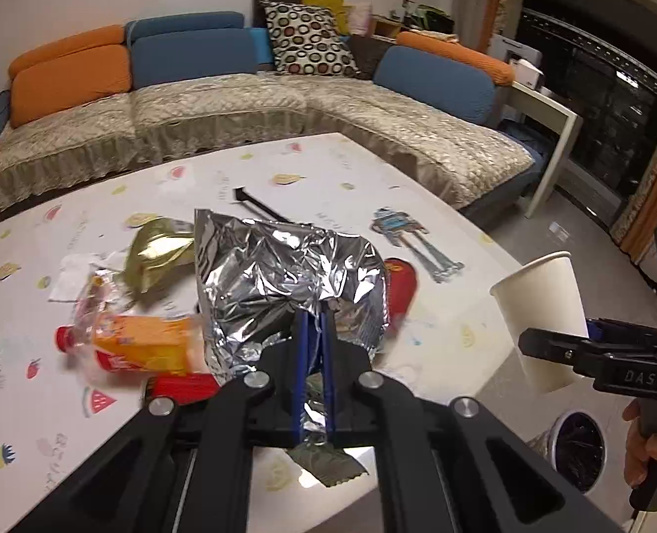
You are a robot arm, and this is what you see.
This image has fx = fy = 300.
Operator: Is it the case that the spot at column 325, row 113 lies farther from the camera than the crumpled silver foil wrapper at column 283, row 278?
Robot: Yes.
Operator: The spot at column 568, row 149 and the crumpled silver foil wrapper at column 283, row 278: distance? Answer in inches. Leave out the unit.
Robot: 83.7
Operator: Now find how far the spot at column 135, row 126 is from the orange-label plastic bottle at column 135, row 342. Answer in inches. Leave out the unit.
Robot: 41.2
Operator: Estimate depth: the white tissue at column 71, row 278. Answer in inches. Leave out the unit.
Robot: 12.6
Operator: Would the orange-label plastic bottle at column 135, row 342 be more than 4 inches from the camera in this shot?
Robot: Yes.
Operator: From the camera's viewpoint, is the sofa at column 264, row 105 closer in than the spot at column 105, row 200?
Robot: No.
